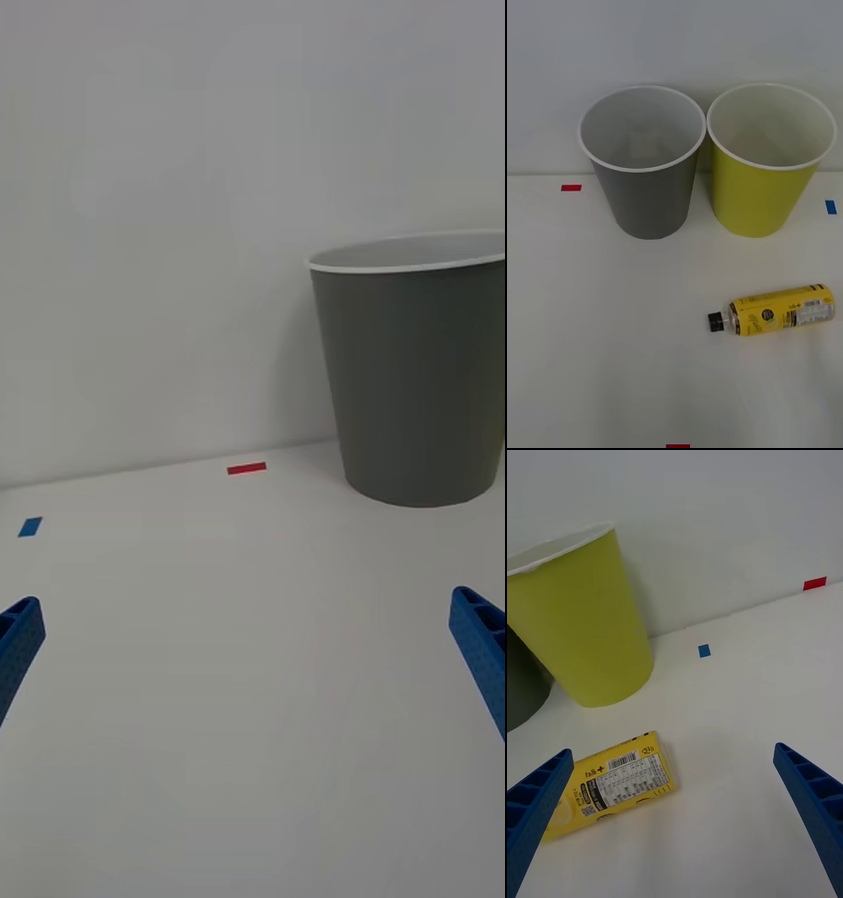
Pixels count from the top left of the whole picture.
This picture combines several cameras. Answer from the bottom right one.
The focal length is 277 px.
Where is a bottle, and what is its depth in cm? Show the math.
Position in the image: (612, 787)
Edge pixels: (588, 757), (611, 814)
Apparent span = sqrt((611 - 588)^2 + (814 - 757)^2) = 61 px
True span ≈ 6.0 cm
Distance = focal length * true span / apparent span = 277 * 6.0 / 61 = 27.2 cm
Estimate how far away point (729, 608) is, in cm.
55.7
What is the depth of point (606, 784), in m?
0.26
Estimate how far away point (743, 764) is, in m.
0.29
